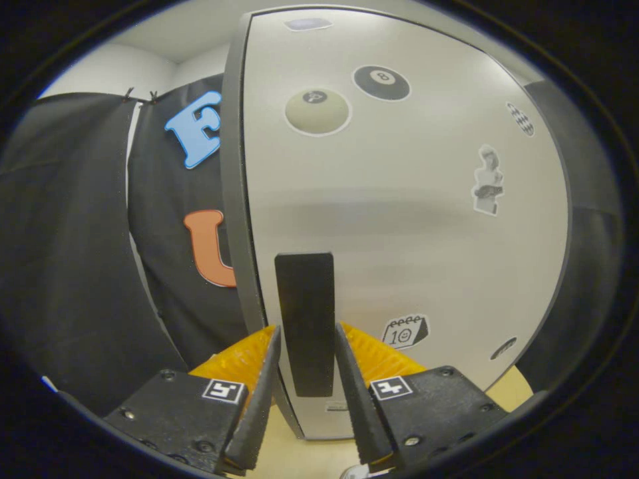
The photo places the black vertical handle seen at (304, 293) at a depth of 15 cm.
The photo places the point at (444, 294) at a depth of 16 cm.
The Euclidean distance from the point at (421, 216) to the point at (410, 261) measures 4 cm.
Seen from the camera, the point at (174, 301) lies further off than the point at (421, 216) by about 49 cm.
